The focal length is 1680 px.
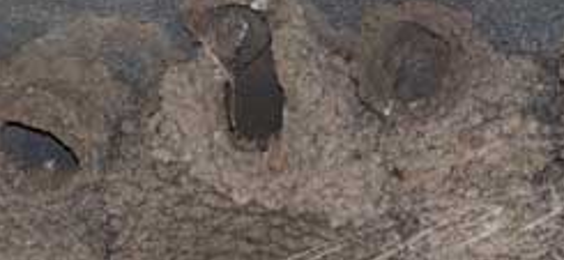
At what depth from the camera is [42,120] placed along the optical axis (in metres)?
4.07

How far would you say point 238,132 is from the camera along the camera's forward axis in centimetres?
411

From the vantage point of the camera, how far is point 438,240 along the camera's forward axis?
4001 mm

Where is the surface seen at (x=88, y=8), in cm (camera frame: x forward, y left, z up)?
(406, 46, 29)

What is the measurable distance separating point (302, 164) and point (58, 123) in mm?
601

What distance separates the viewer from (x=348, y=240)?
4021 mm

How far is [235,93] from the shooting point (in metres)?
4.13

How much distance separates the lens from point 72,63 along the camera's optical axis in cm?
413

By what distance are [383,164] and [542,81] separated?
1.39ft

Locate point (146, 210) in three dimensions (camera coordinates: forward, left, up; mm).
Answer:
(4120, 333, -197)

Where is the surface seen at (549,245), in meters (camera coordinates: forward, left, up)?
(3.94, -0.63, -0.27)

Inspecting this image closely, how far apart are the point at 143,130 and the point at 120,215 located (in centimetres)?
22

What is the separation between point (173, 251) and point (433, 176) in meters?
0.65

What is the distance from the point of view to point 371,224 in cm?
403

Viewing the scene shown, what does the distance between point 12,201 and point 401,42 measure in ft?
3.38

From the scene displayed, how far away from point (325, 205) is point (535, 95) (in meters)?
0.56

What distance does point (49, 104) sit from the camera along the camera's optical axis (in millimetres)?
4067

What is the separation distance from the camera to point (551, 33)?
3.98 m
